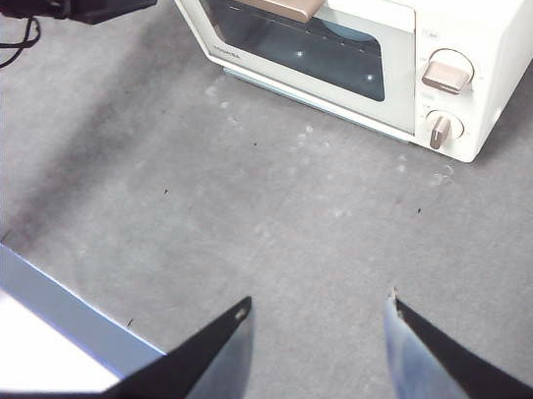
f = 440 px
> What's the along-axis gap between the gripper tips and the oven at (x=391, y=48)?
roughly 28.8 cm
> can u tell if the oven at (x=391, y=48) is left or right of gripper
right
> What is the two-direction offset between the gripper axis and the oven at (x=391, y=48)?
right by 6.1 cm, then up by 7.4 cm
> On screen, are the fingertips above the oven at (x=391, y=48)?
no
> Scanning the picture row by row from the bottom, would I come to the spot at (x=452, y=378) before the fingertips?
yes
